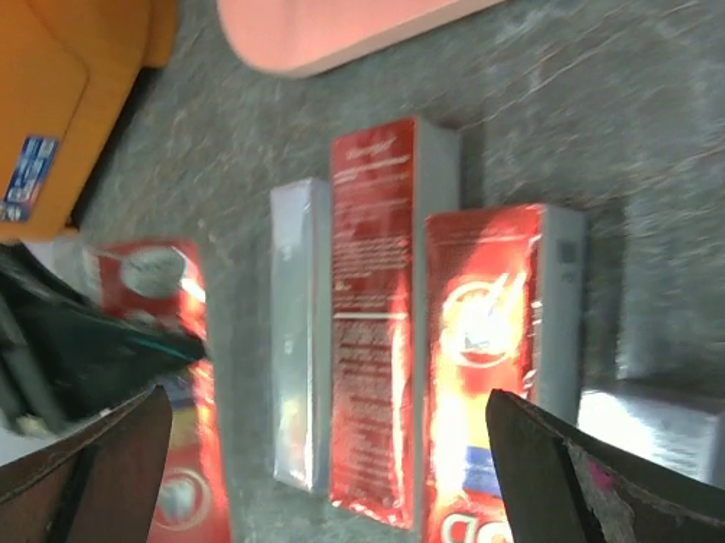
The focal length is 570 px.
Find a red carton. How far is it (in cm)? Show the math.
Pixel: (397, 169)
Endpoints: (392, 524), (396, 121)
Apparent size = √((396 − 392)² + (524 − 121)²) = 403 px
Real size ≈ 19.1 cm
Distance from the camera = focal length × real size ÷ apparent size = 570 × 19.1 ÷ 403 = 27.0 cm
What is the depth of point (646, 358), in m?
0.23
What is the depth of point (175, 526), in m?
0.32
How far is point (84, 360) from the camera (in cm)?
28.6
